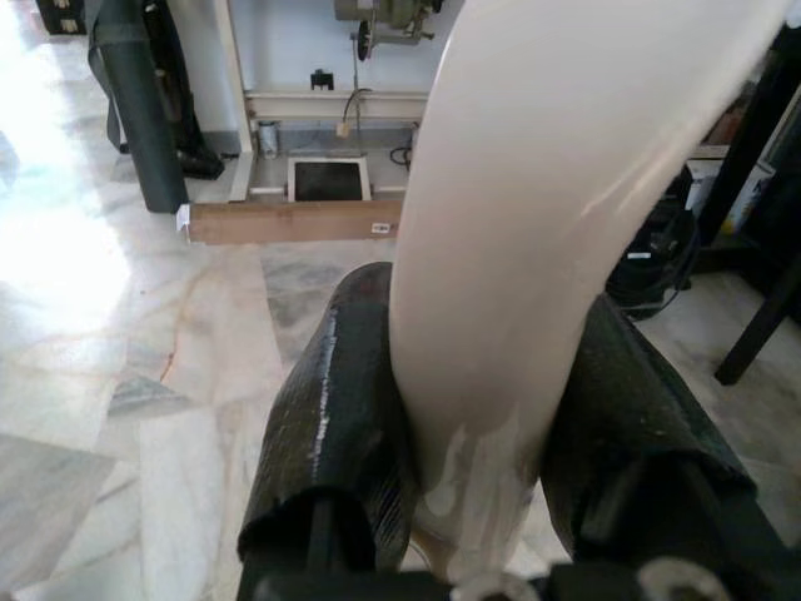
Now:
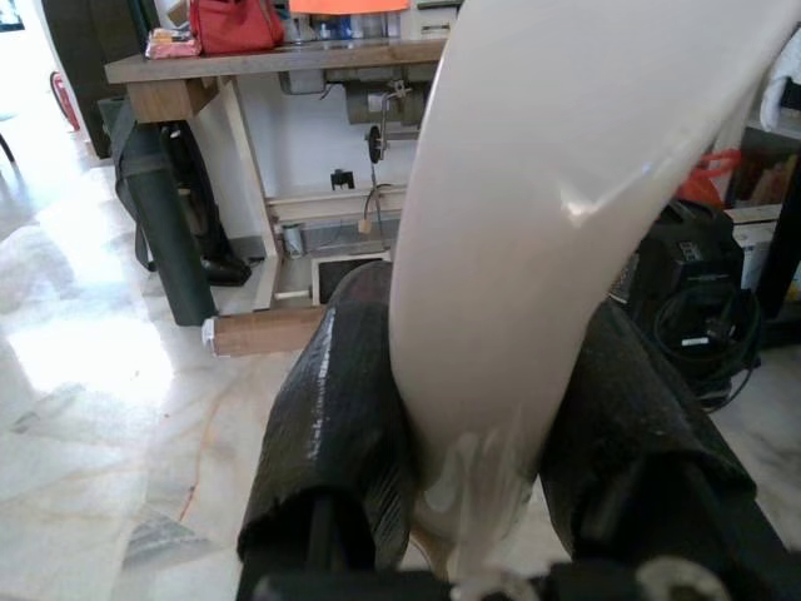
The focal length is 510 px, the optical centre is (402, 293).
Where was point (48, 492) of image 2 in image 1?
[28, 351]
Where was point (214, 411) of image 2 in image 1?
[190, 291]
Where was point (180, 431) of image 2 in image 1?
[157, 306]
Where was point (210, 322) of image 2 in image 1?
[186, 208]
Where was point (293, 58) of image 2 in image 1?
out of view
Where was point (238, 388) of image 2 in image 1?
[213, 273]
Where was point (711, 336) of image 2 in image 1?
[653, 249]
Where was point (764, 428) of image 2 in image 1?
[684, 337]
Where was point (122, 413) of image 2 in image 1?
[96, 287]
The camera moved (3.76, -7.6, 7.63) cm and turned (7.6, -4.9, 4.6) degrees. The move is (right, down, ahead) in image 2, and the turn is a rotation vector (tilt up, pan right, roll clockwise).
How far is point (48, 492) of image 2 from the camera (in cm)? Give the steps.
Match in image 1: (28, 351)
Lens distortion: small
Corrected for the turn = (28, 351) rotated by (-7.6, 4.9, -4.6) degrees = (91, 443)
Parallax in y = 443 − 492 = -49 px
Pixels from centre = 443 − 293 = 150 px
Depth = (focal length × move down − pixels from centre × move ahead) / parallax = (510 × (-7.6) − 150 × 7.63) / (-49) = (-3876 − 1144.5) / (-49) = -5020.5 / (-49) = 102.5 cm
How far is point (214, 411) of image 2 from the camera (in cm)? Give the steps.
Match in image 1: (190, 291)
Lens distortion: small
Corrected for the turn = (190, 291) rotated by (-7.6, 4.9, -4.6) degrees = (241, 373)
Parallax in y = 373 − 411 = -38 px
Pixels from centre = 373 − 293 = 80 px
Depth = (focal length × move down − pixels from centre × move ahead) / parallax = (510 × (-7.6) − 80 × 7.63) / (-38) = (-3876 − 610.4) / (-38) = -4486.4 / (-38) = 118.1 cm
